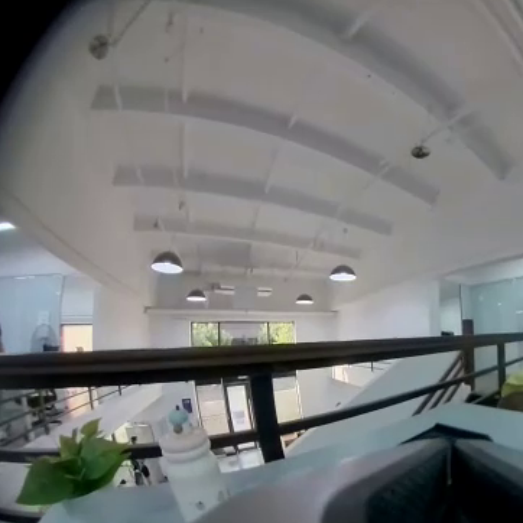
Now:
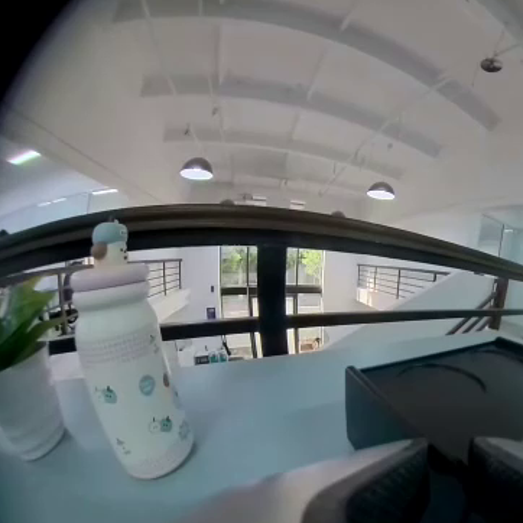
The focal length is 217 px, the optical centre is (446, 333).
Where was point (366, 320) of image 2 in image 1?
[343, 416]
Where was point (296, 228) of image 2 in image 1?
[278, 359]
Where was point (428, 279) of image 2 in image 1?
hidden
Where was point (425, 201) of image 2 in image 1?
[385, 276]
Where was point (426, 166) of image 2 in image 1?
[381, 244]
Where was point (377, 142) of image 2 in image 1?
[334, 227]
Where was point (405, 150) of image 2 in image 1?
[359, 232]
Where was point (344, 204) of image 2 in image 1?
[309, 286]
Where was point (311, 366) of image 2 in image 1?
[307, 465]
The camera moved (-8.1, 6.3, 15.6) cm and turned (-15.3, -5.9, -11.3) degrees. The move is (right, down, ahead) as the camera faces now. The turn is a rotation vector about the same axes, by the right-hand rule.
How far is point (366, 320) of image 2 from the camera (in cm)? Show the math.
In image 1: (343, 416)
Lens distortion: too large to triangulate
Depth ≈ 59.2 cm
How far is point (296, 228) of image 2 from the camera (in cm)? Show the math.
In image 1: (278, 359)
Lens distortion: too large to triangulate
Depth ≈ 38.0 cm
